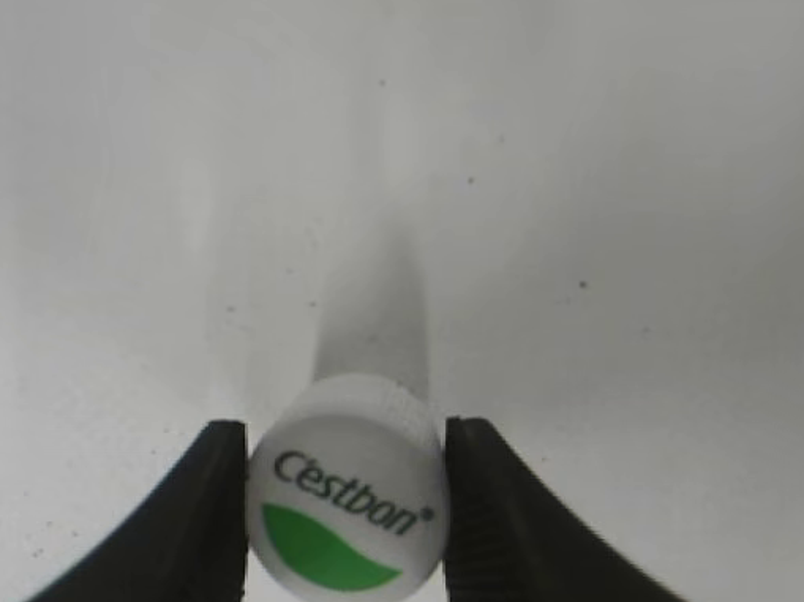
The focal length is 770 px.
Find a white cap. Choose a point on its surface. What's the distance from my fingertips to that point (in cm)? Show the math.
Where the fingertips would meet: pixel (348, 478), depth ≈ 12.1 cm
White cap: pixel (346, 485), depth ≈ 10.4 cm
Ahead = object depth - fingertip depth = 10.4 - 12.1 = -1.7 cm
Right of the fingertips ≈ 0.0 cm
Down from the fingertips ≈ -0.2 cm
Total distance = √(ahead² + right² + down²) = √((-1.7)² + 0.0² + (-0.2)²) = 1.7 cm
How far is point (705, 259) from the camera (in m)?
0.121
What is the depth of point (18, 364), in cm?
13.3
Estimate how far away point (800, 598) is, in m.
0.133
